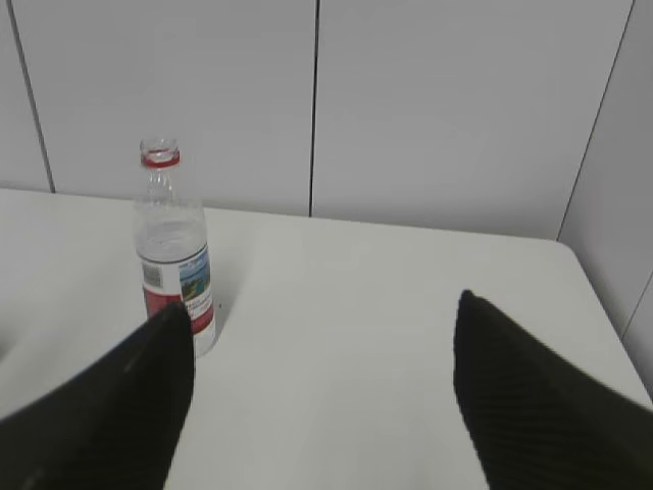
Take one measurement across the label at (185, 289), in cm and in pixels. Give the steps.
Actual span ≈ 5.7 cm
Opposite edges: (144, 293), (210, 288)
Span in pixels = √((210 - 144)² + (293 - 288)²) = 66 px
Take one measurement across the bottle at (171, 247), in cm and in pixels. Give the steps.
Actual span ≈ 5.8 cm
Opposite edges: (136, 251), (206, 244)
Span in pixels = √((206 - 136)² + (251 - 244)²) = 70 px
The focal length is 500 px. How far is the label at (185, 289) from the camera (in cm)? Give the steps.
Distance from the camera = focal length · actual span / span in pixels = 500 · 5.7 / 66 = 43.2 cm
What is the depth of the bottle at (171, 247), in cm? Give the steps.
Distance from the camera = focal length · actual span / span in pixels = 500 · 5.8 / 70 = 41.4 cm
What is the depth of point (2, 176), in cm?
76.9
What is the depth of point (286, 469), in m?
0.389
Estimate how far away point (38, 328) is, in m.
0.513
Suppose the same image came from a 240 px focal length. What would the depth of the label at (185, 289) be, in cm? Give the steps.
Distance from the camera = focal length · actual span / span in pixels = 240 · 5.7 / 66 = 20.7 cm
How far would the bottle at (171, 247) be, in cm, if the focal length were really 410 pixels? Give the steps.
Distance from the camera = focal length · actual span / span in pixels = 410 · 5.8 / 70 = 34.0 cm
